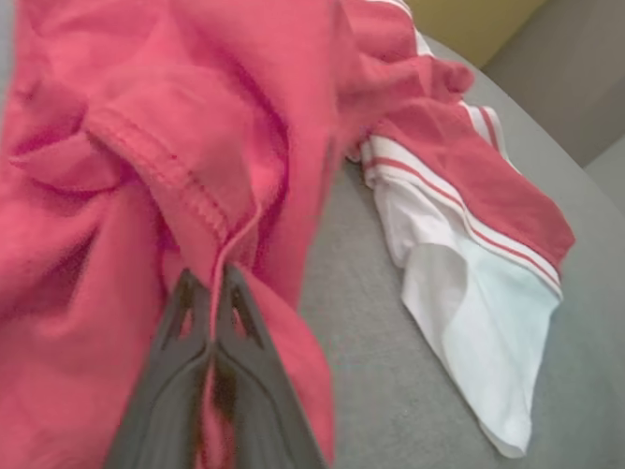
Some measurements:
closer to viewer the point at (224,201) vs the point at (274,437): the point at (274,437)
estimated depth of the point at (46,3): 0.176 metres
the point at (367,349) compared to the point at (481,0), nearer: the point at (367,349)
